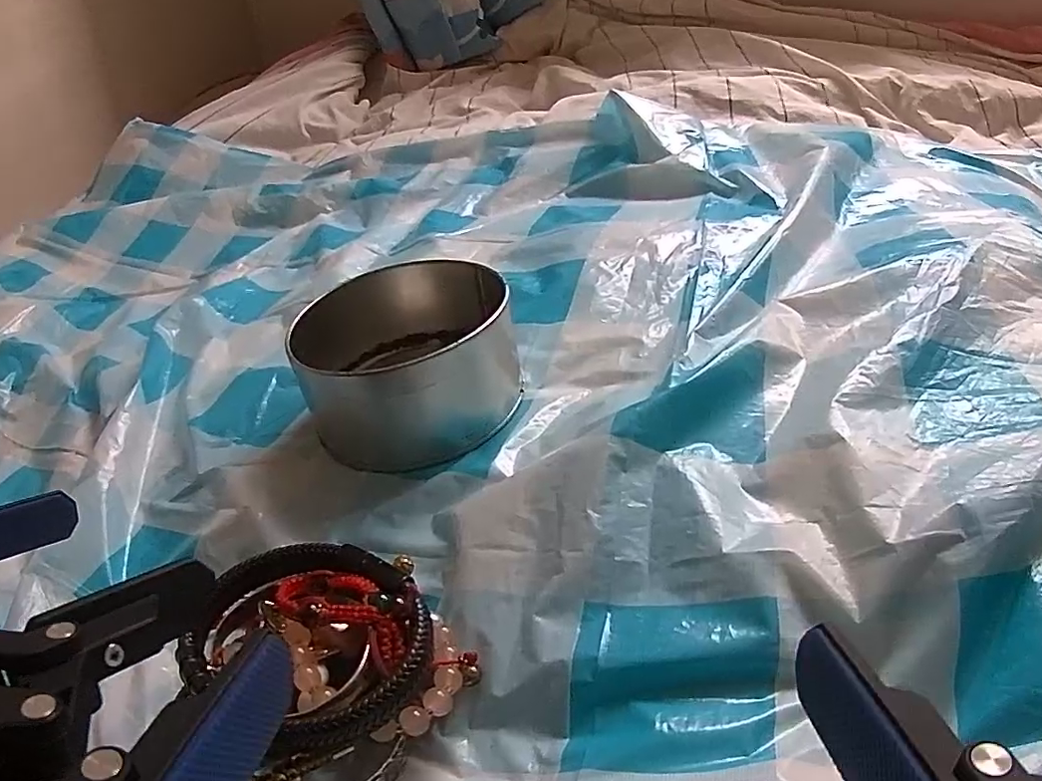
width (the metal tin at pixel (x=436, y=391)) (m): 0.088
the crinkled blue-and-white checked plastic sheet at pixel (x=1006, y=418) observed depth (m): 0.167
